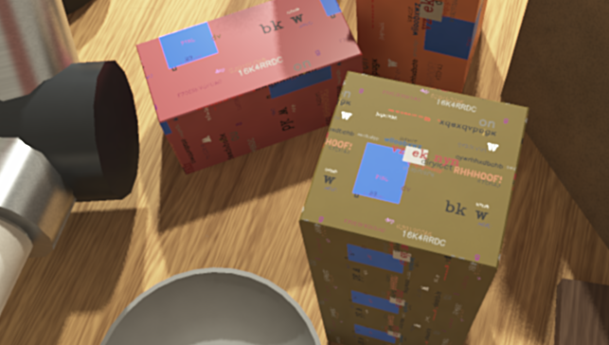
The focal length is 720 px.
Say the depth of the block near column 584, row 321. Give it in cm. Round it.
43
How far does the camera sit from the spot at pixel column 578, row 159, in cm? Round it.
45
Out of the box near column 421, row 15 and the spot at pixel column 406, row 159, which is closer in?
spot at pixel column 406, row 159
